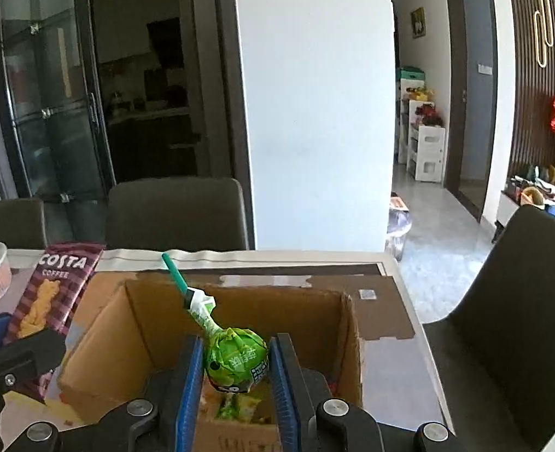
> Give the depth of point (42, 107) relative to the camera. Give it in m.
1.422 m.
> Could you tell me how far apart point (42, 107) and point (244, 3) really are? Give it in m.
1.204 m.
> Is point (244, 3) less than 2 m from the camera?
Yes.
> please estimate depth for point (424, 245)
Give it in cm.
217.8 cm.
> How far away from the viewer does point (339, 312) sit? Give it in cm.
30.9 cm.
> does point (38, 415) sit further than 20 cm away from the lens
Yes.
